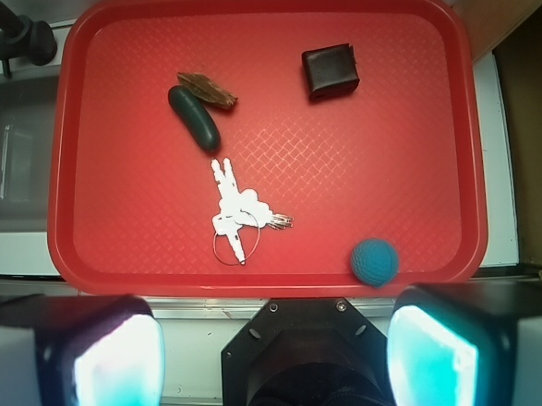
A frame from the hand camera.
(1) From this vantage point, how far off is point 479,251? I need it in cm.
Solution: Maybe 26.9 centimetres.
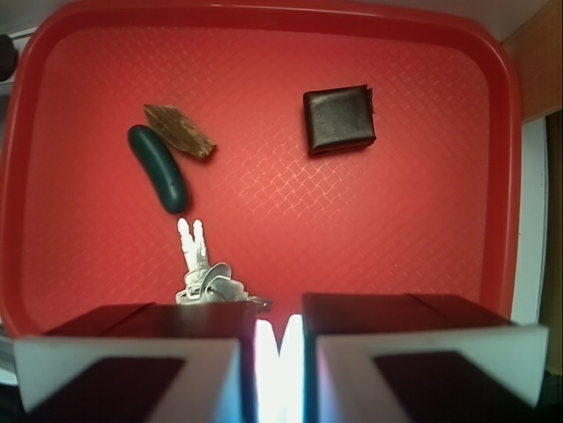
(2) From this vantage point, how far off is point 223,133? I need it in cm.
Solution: Maybe 23.4 centimetres.
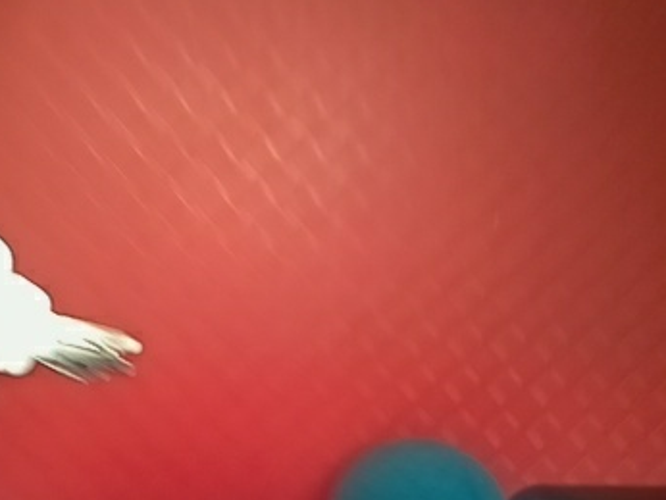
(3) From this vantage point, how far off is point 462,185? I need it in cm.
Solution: Maybe 17.8 centimetres.
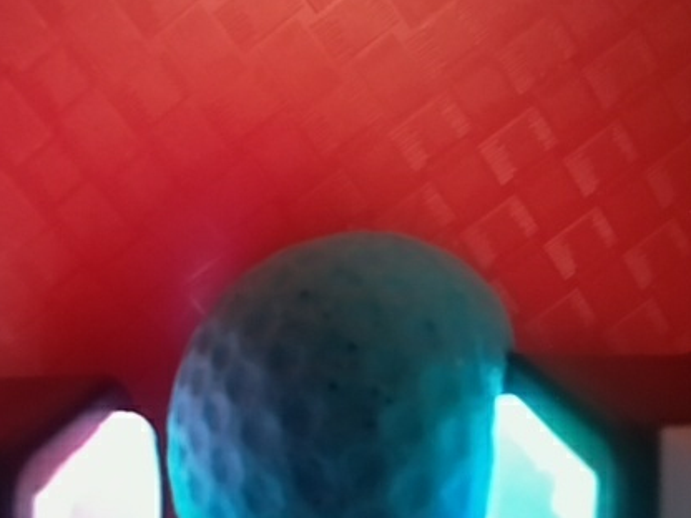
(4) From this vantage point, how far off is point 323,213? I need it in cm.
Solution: Maybe 7.6 centimetres.
